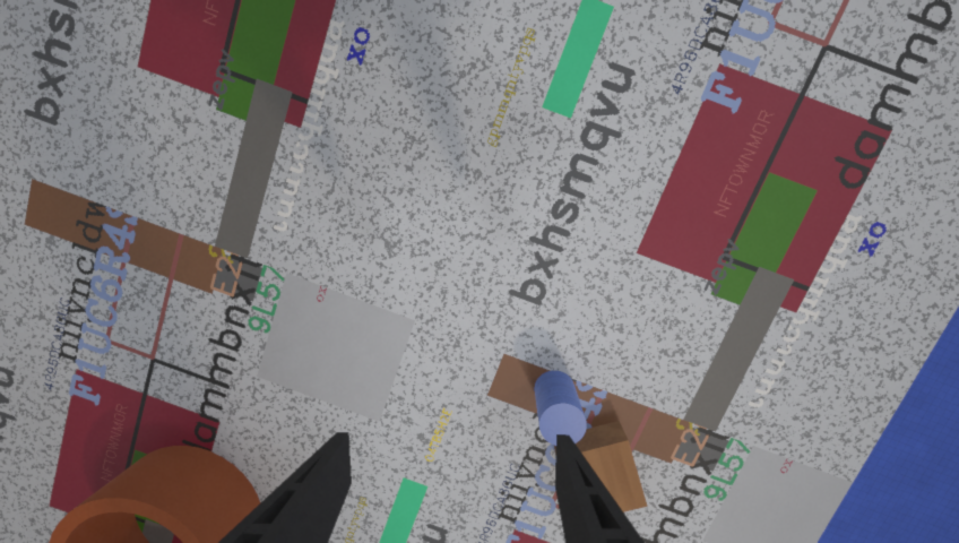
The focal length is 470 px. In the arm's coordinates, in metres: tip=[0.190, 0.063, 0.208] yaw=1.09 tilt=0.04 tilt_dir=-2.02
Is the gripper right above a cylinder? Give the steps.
Cylinder: pixel (559, 407)
Spot straight below the gripper: (479, 324)
Offset right in the picture ≈ 0.040 m
Offset up in the picture ≈ -0.029 m
Picture right, in the arm's axes = (cos(yaw), sin(yaw)) = (cos(1.09), sin(1.09)) = (0.462, 0.887)
Picture up, in the arm's axes = (-sin(yaw), cos(yaw)) = (-0.887, 0.462)
Move = offset right × picture right + offset up × picture up = 0.040 × (0.462, 0.887) + (-0.029) × (-0.887, 0.462) = (0.044, 0.022) m
Target = tip + move = (0.190, 0.063) + (0.044, 0.022) = (0.234, 0.085) m
Length of the move = √(0.044² + 0.022²) = 0.049 m
Lined up (within 0.02 m)? 0.049 ≥ 0.02, so no
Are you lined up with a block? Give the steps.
Block: pixel (613, 464)
Spot straight below the gripper: (479, 324)
Offset right in the picture ≈ 0.072 m
Offset up in the picture ≈ -0.069 m
Picture right, in the arm's axes = (cos(yaw), sin(yaw)) = (cos(1.09), sin(1.09)) = (0.462, 0.887)
Picture up, in the arm's axes = (-sin(yaw), cos(yaw)) = (-0.887, 0.462)
Move = offset right × picture right + offset up × picture up = 0.072 × (0.462, 0.887) + (-0.069) × (-0.887, 0.462) = (0.094, 0.032) m
Target = tip + move = (0.190, 0.063) + (0.094, 0.032) = (0.284, 0.095) m
Length of the move = √(0.094² + 0.032²) = 0.099 m
Lined up (within 0.02 m)? 0.099 ≥ 0.02, so no
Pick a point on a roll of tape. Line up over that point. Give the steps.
Roll of tape: pixel (165, 496)
Spot straight below the gripper: (479, 324)
Offset right in the picture ≈ -0.161 m
Offset up in the picture ≈ -0.084 m
Picture right, in the arm's axes = (cos(yaw), sin(yaw)) = (cos(1.09), sin(1.09)) = (0.462, 0.887)
Picture up, in the arm's axes = (-sin(yaw), cos(yaw)) = (-0.887, 0.462)
Move = offset right × picture right + offset up × picture up = -0.161 × (0.462, 0.887) + (-0.084) × (-0.887, 0.462) = (0.000, -0.182) m
Target = tip + move = (0.190, 0.063) + (0.000, -0.182) = (0.190, -0.119) m
Length of the move = √(0.000² + (-0.182)²) = 0.182 m
Lined up to begin with (within 0.02 m)? 0.182 ≥ 0.02, so no
